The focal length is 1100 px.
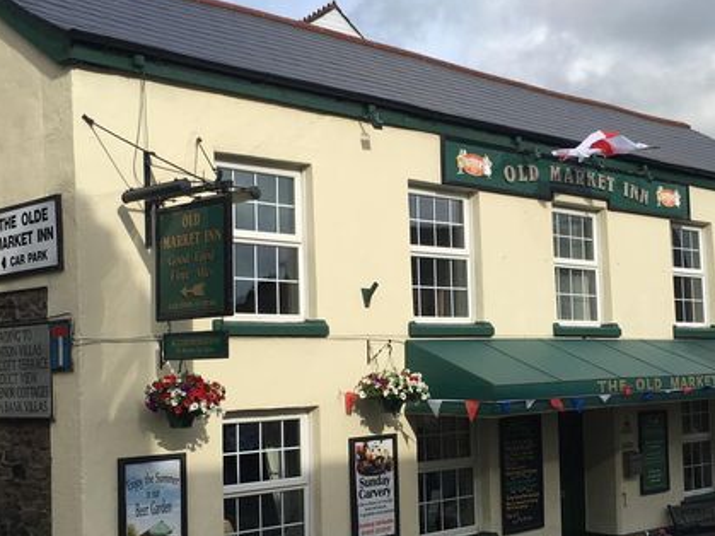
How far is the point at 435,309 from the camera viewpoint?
1352 cm

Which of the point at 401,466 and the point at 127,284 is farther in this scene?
the point at 401,466

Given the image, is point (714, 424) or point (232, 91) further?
point (714, 424)

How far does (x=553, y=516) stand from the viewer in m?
14.5

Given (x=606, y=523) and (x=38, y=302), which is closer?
(x=38, y=302)

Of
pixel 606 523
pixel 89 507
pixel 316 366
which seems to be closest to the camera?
pixel 89 507

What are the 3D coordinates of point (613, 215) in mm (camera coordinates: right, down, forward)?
(3704, -754, 15820)

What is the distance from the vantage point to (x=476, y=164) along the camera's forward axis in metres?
14.0

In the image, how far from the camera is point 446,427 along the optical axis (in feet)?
44.2

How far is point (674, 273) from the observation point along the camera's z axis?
1687 cm

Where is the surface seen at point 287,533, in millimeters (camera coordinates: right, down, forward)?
(-746, 2829, 11666)

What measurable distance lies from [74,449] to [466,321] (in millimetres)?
5401

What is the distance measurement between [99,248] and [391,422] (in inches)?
156

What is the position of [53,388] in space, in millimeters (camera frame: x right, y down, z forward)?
(-2820, 1126, 10410)

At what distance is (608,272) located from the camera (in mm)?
15626

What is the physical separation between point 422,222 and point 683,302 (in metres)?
5.67

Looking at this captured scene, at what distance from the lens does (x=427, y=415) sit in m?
12.7

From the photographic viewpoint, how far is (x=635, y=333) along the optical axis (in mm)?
15852

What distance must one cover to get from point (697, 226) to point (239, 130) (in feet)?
29.1

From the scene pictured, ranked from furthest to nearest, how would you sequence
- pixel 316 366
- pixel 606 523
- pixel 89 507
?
1. pixel 606 523
2. pixel 316 366
3. pixel 89 507

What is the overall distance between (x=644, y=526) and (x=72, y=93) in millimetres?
10078

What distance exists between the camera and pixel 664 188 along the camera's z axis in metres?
16.7

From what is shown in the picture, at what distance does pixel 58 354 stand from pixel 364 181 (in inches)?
161
